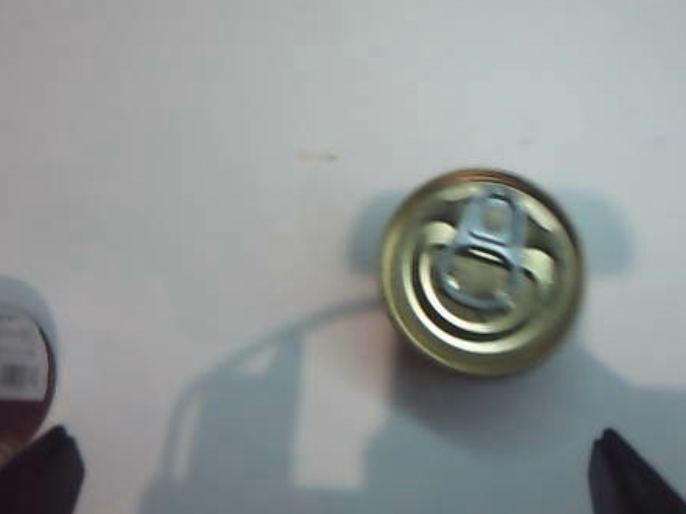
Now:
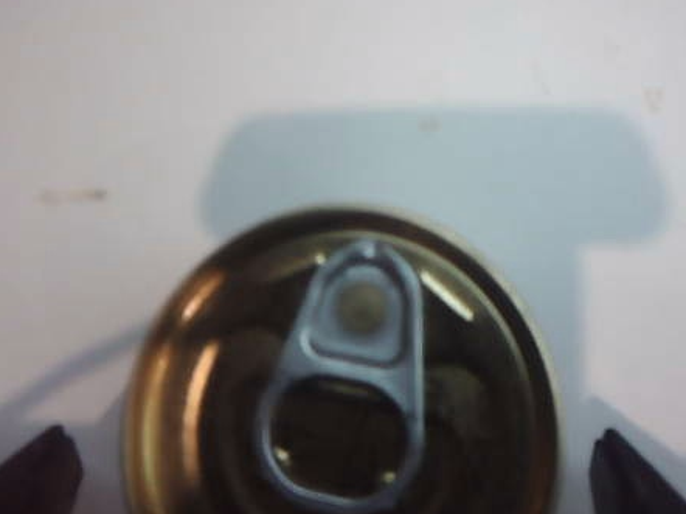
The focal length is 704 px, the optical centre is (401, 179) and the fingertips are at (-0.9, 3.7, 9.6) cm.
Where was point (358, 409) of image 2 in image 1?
[487, 263]
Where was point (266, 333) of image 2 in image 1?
[444, 224]
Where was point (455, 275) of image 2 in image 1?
[542, 208]
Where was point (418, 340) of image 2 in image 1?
[521, 235]
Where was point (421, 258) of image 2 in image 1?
[525, 199]
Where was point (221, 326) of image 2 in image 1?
[424, 219]
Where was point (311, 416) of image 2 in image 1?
[464, 264]
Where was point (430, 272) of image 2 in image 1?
[530, 205]
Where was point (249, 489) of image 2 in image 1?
[434, 293]
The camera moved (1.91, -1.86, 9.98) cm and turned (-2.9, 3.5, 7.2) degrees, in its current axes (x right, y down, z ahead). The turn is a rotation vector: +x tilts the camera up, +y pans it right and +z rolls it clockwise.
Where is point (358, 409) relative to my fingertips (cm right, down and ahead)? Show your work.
Match in image 1: (487, 263)
Lens distortion: small
Corrected for the turn = (487, 263) rotated by (2.9, -3.5, -7.2) degrees = (451, 218)
Parallax in y = 218 - 409 = -191 px
Pixels from centre = 218 - 179 = 39 px
Depth = (focal length * move down - pixels from centre * move ahead) / parallax = (704 * (-1.86) - 39 * 9.98) / (-191) = (-1309.44 - 389.22) / (-191) = -1698.66 / (-191) = 8.9 cm
Right of the camera = (x - centre x) * depth / focal length = (358 - 401) * 8.9 / 704 = -0.5 cm
Down from the camera = (y - centre y) * depth / focal length = (409 - 179) * 8.9 / 704 = 2.9 cm
From the fingertips = (right, down, depth) - fingertips = (-0.5, 2.9, 8.9) - (-0.9, 3.7, 9.6) = (0.4, -0.8, -0.7) cm
Between the fingers? maybe
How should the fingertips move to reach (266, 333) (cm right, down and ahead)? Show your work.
Match in image 1: (444, 224)
Lens distortion: small
Corrected for the turn = (444, 224) rotated by (2.9, -3.5, -7.2) degrees = (404, 185)
Parallax in y = 185 - 333 = -148 px
Pixels from centre = 185 - 179 = 6 px
Depth = (focal length * move down - pixels from centre * move ahead) / parallax = (704 * (-1.86) - 6 * 9.98) / (-148) = (-1309.44 - 59.88) / (-148) = -1369.32 / (-148) = 9.3 cm
Right of the camera = (x - centre x) * depth / focal length = (266 - 401) * 9.3 / 704 = -1.8 cm
Down from the camera = (y - centre y) * depth / focal length = (333 - 179) * 9.3 / 704 = 2.0 cm
From the fingertips = (right, down, depth) - fingertips = (-1.8, 2.0, 9.3) - (-0.9, 3.7, 9.6) = (-0.9, -1.7, -0.3) cm
Between the fingers? maybe
